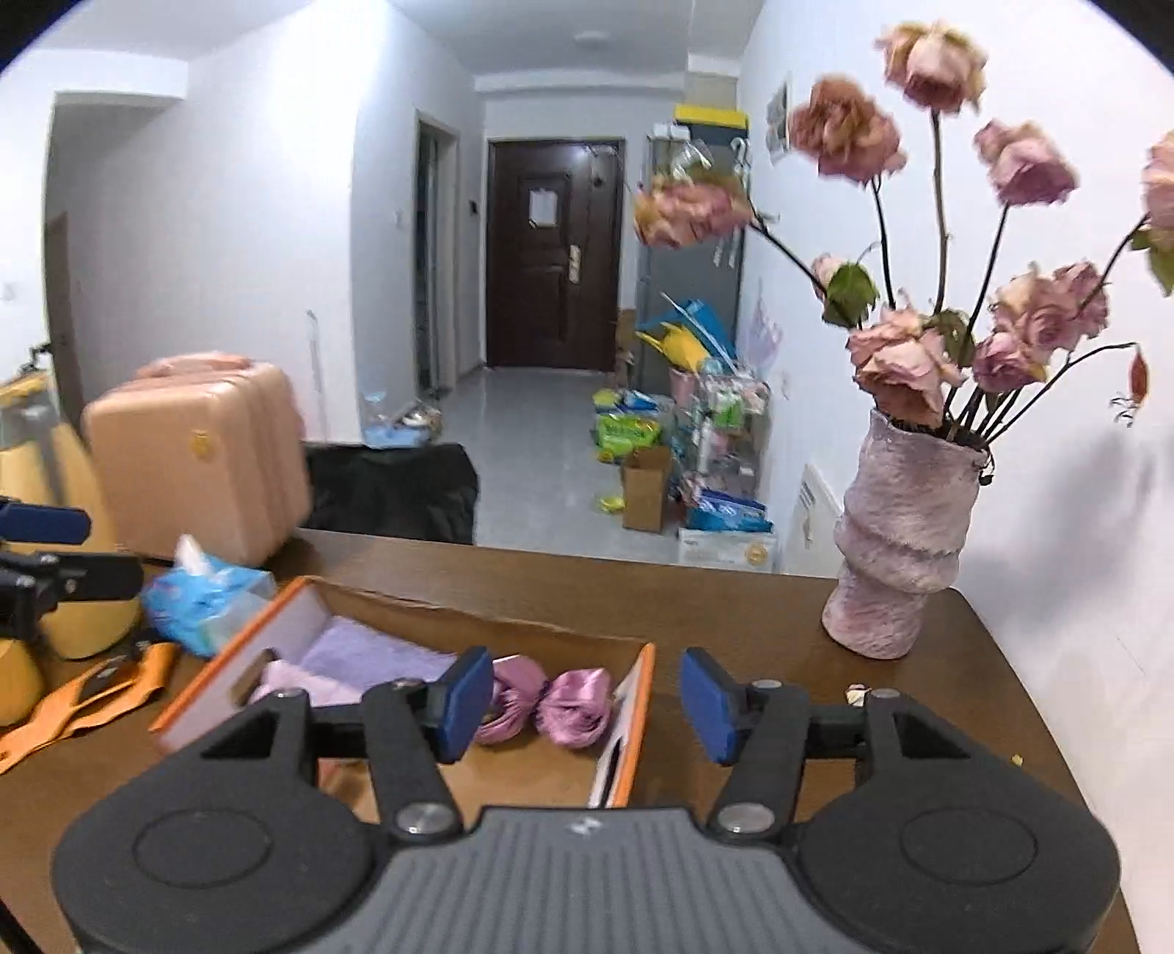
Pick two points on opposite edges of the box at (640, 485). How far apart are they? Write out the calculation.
Physical size ≈ 17.3 cm
Endpoints: (623, 483), (666, 490)
Apparent size = sqrt((666 - 623)^2 + (490 - 483)^2) = 44 px
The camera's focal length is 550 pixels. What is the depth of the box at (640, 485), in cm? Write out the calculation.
Distance from the camera = focal length * physical size / apparent size = 550 * 17.3 / 44 = 216.2 cm
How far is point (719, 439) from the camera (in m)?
1.979
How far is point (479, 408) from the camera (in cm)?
365.7
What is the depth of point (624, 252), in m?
4.084
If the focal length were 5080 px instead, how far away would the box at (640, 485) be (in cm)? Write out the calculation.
Distance from the camera = focal length * physical size / apparent size = 5080 * 17.3 / 44 = 1997.4 cm
